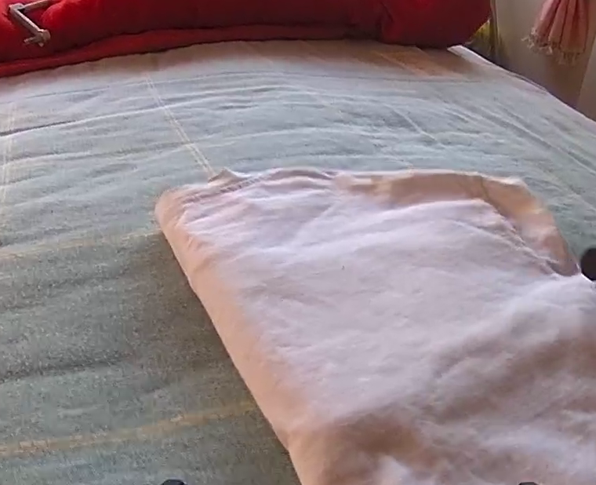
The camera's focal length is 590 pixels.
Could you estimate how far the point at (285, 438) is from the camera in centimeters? Roughly 20.8 centimetres from the viewpoint.
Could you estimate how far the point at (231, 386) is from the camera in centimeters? Roughly 25.5 centimetres from the viewpoint.
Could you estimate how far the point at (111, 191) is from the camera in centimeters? Roughly 40.8 centimetres from the viewpoint.
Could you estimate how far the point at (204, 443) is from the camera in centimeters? Roughly 22.4 centimetres from the viewpoint.
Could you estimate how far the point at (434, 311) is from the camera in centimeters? Roughly 27.4 centimetres from the viewpoint.
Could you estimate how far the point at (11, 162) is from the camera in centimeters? Roughly 46.0 centimetres from the viewpoint.
